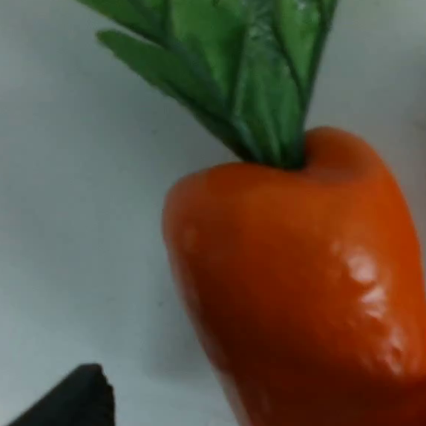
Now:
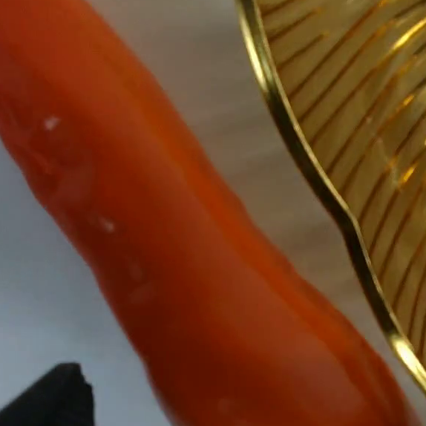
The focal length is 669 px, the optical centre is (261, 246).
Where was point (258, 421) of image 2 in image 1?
out of view
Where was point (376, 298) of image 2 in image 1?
out of view
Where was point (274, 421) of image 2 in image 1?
out of view
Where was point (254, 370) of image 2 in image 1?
out of view
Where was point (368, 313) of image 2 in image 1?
out of view
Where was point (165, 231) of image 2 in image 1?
out of view
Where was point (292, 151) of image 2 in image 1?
out of view
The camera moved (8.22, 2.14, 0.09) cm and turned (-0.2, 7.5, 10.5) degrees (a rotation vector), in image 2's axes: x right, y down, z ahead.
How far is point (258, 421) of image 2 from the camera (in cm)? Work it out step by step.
In image 1: out of view, so can't triangulate
Depth ~ 10.8 cm
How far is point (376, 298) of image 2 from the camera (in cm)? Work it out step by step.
In image 1: out of view, so can't triangulate
Depth ~ 15.8 cm
